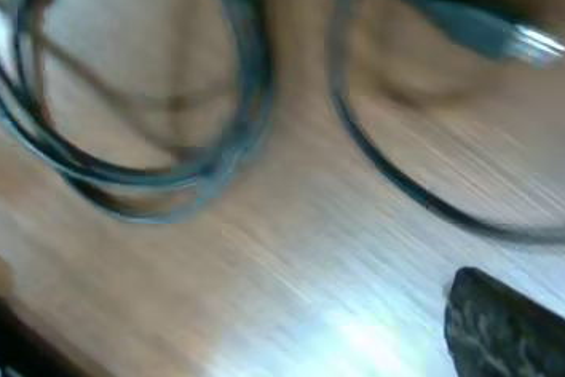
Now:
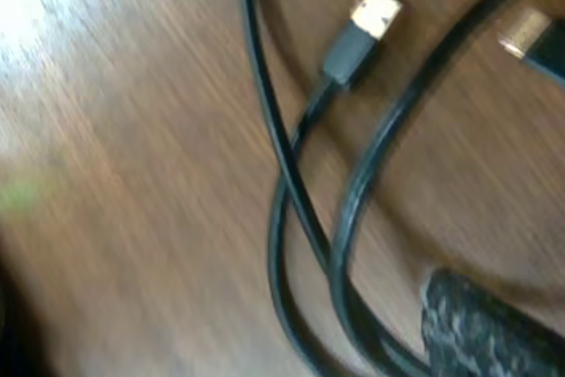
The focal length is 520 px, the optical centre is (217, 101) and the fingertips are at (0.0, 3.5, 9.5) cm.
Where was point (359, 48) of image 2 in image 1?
out of view
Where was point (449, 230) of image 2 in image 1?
[127, 78]
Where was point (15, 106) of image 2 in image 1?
out of view
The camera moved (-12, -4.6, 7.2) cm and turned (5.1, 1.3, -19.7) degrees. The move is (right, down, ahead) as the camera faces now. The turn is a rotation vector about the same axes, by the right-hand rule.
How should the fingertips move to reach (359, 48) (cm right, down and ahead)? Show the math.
Match in image 1: out of view, so can't triangulate
Depth by eye ≈ 16.6 cm
Right of the camera = (x - centre x) * depth / focal length = (359 - 217) * 16.6 / 520 = 4.5 cm
Down from the camera = (y - centre y) * depth / focal length = (48 - 101) * 16.6 / 520 = -1.7 cm
Offset = (right, down, depth) - fingertips = (4.5, -1.7, 16.6) - (0.0, 3.5, 9.5) = (4.5, -5.2, 7.1) cm
Between the fingers? no
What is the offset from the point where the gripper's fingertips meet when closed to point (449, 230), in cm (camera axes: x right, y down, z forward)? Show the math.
Match in image 1: (127, 78)
Lens distortion: small
Corrected for the turn = (127, 78) rotated by (-5.1, -1.3, 19.7) degrees = (120, 92)
Parallax in x = 120 - 449 = -329 px
Pixels from centre = 120 - 217 = -97 px
Depth = (focal length * move right - pixels from centre * move ahead) / parallax = (520 * (-12) - (-97) * 7.2) / (-329) = (-6240 - (-698.4)) / (-329) = -5541.6 / (-329) = 16.8 cm
Right of the camera = (x - centre x) * depth / focal length = (449 - 217) * 16.8 / 520 = 7.5 cm
Down from the camera = (y - centre y) * depth / focal length = (230 - 101) * 16.8 / 520 = 4.2 cm
Offset = (right, down, depth) - fingertips = (7.5, 4.2, 16.8) - (0.0, 3.5, 9.5) = (7.5, 0.7, 7.3) cm
Between the fingers? no
